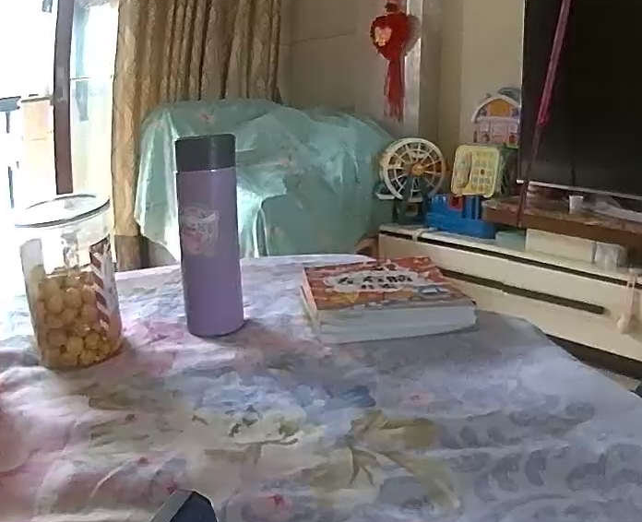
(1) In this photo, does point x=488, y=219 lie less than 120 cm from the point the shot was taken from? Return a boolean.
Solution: False
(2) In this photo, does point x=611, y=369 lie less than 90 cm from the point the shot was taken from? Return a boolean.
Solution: False
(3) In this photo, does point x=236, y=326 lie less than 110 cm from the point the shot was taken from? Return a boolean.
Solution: True
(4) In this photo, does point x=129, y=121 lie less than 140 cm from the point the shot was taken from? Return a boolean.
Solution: False
